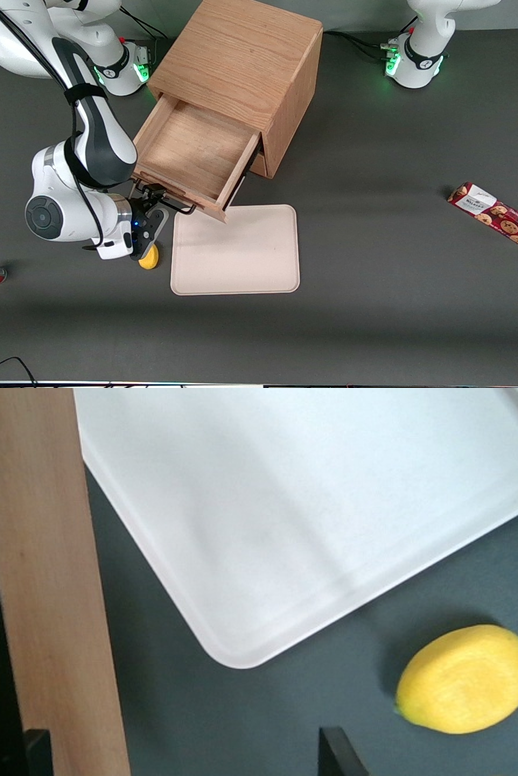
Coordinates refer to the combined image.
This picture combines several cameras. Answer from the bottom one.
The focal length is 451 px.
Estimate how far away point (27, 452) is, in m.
0.17
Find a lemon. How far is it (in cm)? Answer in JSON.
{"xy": [464, 679], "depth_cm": 27.2}
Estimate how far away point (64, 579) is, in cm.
18.6
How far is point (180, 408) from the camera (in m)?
0.34
